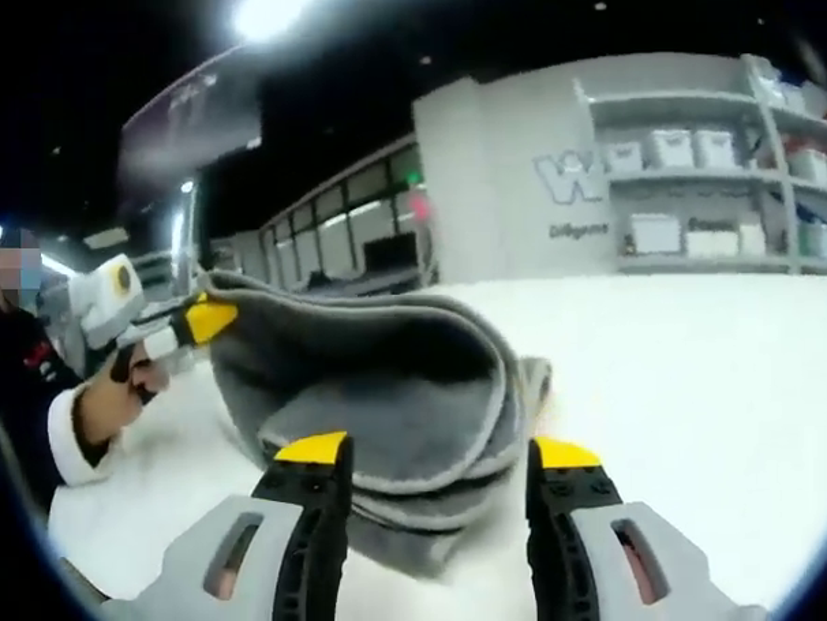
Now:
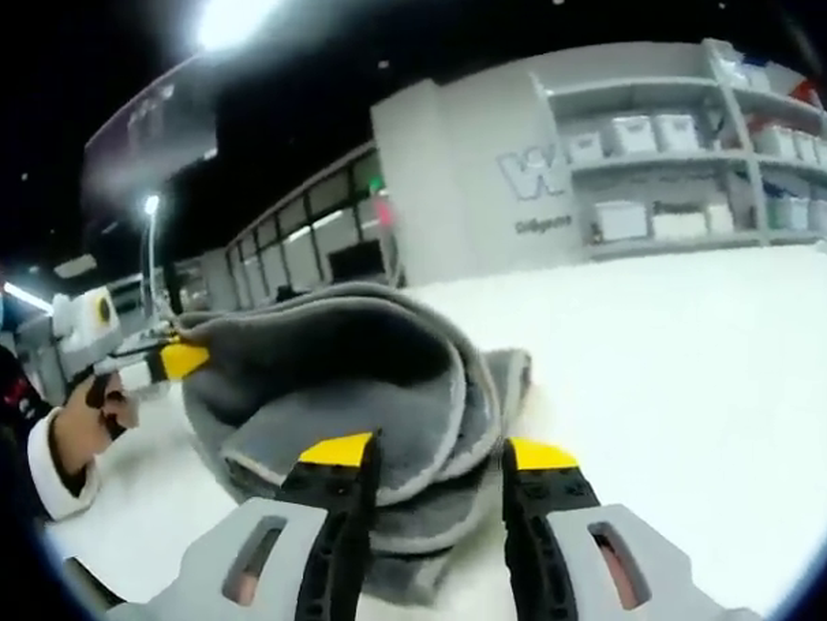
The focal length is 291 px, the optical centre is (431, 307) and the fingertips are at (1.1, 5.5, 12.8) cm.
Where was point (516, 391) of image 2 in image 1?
[536, 396]
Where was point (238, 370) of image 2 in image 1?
[267, 348]
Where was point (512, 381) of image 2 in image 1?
[533, 387]
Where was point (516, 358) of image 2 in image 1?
[539, 366]
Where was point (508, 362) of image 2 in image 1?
[532, 369]
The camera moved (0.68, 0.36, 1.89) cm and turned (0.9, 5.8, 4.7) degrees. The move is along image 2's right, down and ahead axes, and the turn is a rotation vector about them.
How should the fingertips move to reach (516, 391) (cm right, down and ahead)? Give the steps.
Same point in image 1: (536, 396)
Lens distortion: small
Without the rotation = (536, 396) rotated by (-0.9, -5.8, -4.7) degrees = (511, 391)
Disparity in x = 511 - 516 = -5 px, too small to triangulate
Depth by eye ≈ 15.4 cm
Right of the camera ≈ 4.8 cm
Down from the camera ≈ 4.7 cm
From the fingertips = (right, down, depth) - fingertips = (4.8, 4.7, 15.4) - (1.1, 5.5, 12.8) = (3.7, -0.8, 2.6) cm
Between the fingers? no
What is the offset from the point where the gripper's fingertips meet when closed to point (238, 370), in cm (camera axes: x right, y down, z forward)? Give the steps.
Same point in image 1: (267, 348)
Lens distortion: too large to triangulate
Depth by eye ≈ 18.5 cm
Right of the camera ≈ -15.0 cm
Down from the camera ≈ 4.9 cm
From the fingertips = (right, down, depth) - fingertips = (-15.0, 4.9, 18.5) - (1.1, 5.5, 12.8) = (-16.1, -0.6, 5.7) cm
Between the fingers? no
